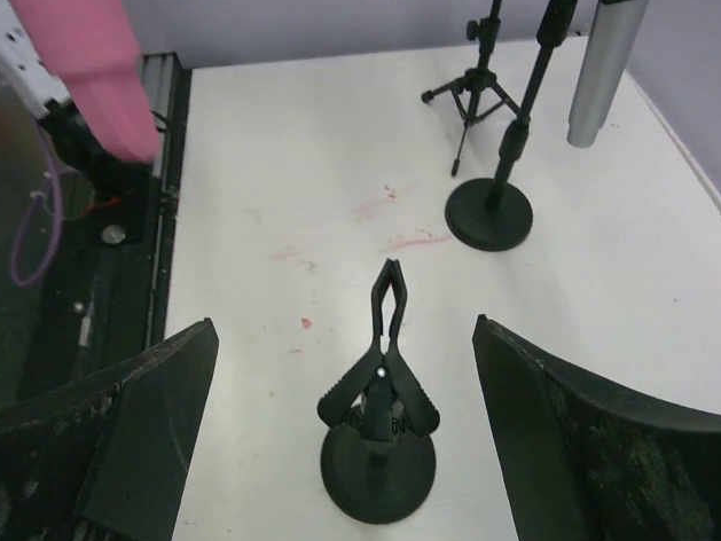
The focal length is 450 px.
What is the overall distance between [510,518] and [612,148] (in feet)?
1.699

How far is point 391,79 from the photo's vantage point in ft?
2.378

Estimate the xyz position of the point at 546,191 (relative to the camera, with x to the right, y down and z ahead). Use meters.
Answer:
(0.248, -0.105, 0.599)

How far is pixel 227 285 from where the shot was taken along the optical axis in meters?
0.532

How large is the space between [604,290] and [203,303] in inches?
18.40

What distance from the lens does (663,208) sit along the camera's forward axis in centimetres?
58.3

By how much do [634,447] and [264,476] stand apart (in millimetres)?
421

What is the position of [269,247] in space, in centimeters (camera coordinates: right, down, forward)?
(-11.2, -2.9, 56.0)

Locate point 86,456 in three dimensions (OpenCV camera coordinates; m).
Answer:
(-0.049, 0.033, 0.080)

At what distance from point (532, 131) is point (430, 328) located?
35.8cm

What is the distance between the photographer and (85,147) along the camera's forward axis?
50.3 cm

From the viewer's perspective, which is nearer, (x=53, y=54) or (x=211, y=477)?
(x=53, y=54)

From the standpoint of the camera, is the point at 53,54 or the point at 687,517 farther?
the point at 53,54

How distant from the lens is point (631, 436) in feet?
0.207

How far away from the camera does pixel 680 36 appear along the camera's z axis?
0.634 metres

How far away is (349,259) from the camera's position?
1.798 ft

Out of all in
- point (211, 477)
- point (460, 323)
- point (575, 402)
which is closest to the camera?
point (575, 402)

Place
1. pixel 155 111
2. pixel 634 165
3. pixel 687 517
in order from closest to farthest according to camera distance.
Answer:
pixel 687 517 → pixel 634 165 → pixel 155 111

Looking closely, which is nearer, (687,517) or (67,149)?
(687,517)

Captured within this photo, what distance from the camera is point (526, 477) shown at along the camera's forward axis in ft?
0.342

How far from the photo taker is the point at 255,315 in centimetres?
51.1

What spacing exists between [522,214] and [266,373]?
0.361m

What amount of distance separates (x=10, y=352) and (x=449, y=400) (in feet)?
1.570
